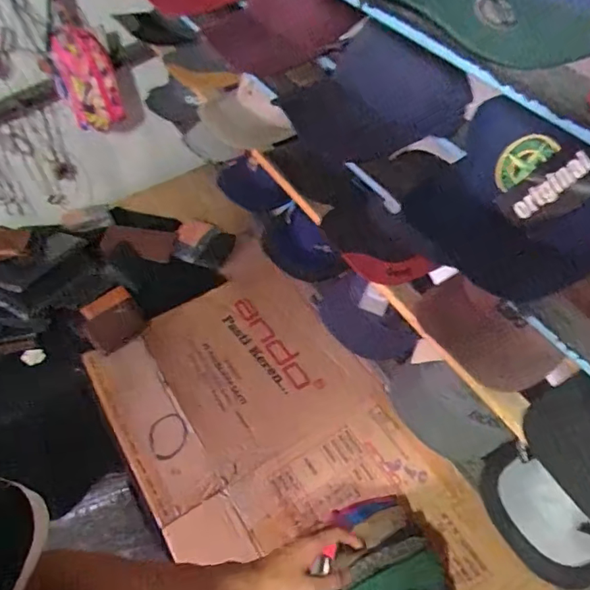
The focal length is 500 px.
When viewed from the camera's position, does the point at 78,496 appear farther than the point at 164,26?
Yes

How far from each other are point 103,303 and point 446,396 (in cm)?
80.8

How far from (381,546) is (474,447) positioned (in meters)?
0.200

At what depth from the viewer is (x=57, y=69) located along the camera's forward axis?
1081 mm

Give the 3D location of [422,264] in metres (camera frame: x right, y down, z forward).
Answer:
(0.167, -0.040, 0.654)

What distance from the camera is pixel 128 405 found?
1020 millimetres

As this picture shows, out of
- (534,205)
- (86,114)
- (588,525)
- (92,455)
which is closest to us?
(534,205)

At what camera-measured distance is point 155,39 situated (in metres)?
1.069

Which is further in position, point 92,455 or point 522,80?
point 92,455

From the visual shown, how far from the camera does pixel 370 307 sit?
2.688 ft

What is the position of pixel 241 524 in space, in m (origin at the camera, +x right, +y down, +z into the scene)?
(-0.094, 0.407, 0.883)

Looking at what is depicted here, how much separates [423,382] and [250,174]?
1.863ft

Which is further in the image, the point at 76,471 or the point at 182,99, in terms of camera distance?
the point at 76,471

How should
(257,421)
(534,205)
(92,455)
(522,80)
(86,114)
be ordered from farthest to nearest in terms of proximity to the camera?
(92,455)
(86,114)
(257,421)
(534,205)
(522,80)

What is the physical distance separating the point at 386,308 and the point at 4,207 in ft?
3.206

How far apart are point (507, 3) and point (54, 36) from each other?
1028 millimetres

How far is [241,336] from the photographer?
1.134m

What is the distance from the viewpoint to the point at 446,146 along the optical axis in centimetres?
53.7

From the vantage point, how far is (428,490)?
892 mm

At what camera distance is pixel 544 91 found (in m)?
0.299

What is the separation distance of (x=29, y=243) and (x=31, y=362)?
27.4cm

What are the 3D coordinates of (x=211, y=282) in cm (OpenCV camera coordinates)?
(-21.4, -3.1, 126.9)

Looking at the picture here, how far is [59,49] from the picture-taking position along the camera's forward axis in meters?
1.052
